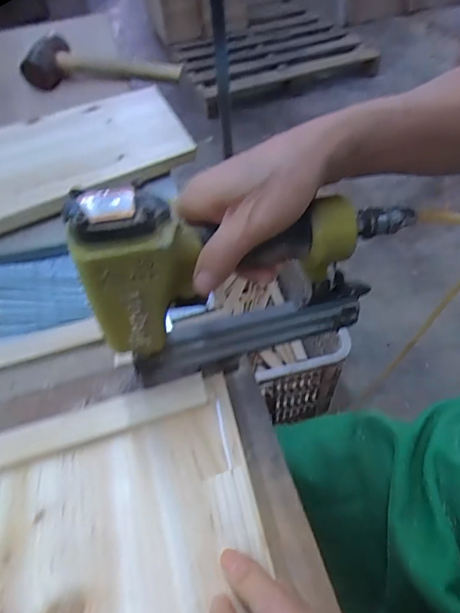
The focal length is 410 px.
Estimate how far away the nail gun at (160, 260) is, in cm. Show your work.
Edges: (64, 209), (417, 220)
Real span across the view: about 26.4 cm
Span in pixels = sqrt((417 - 64)^2 + (220 - 209)^2) = 353 px
Distance from the camera = focal length * real span / span in pixels = 410 * 26.4 / 353 = 30.7 cm
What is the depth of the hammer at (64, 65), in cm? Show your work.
Edges: (22, 75), (181, 65)
Real span across the view: about 29.5 cm
Span in pixels = sqrt((181 - 22)^2 + (75 - 65)^2) = 159 px
Distance from the camera = focal length * real span / span in pixels = 410 * 29.5 / 159 = 76.1 cm
